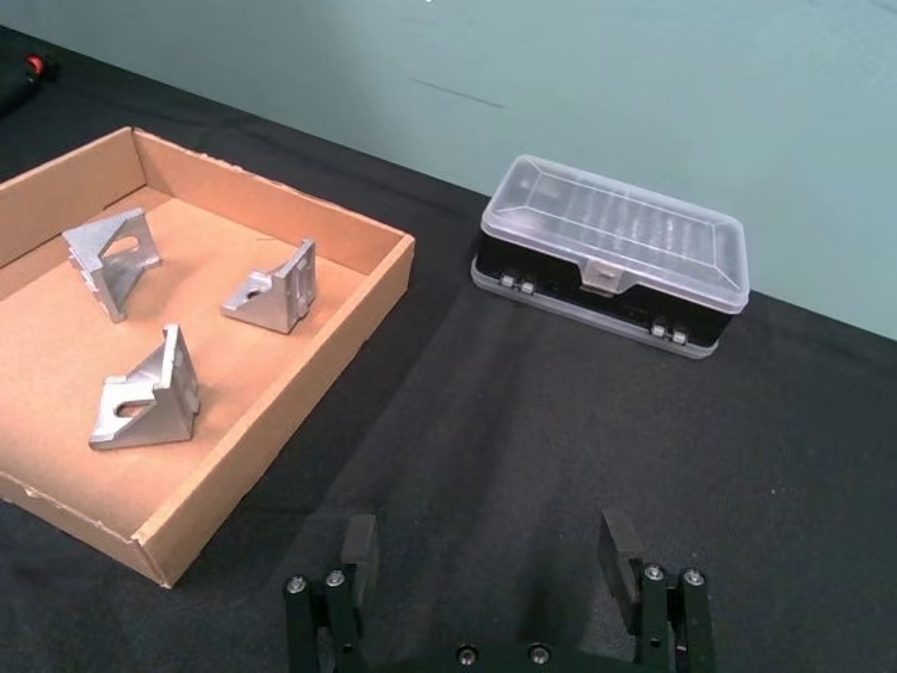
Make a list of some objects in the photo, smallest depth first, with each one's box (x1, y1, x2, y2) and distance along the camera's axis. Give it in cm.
- silver metal bracket: [90, 324, 199, 450], 22.0 cm
- cardboard box: [0, 129, 413, 587], 22.1 cm
- silver metal bracket: [221, 238, 315, 334], 27.8 cm
- silver metal bracket: [62, 209, 161, 322], 29.0 cm
- clear plastic case: [482, 156, 750, 314], 32.9 cm

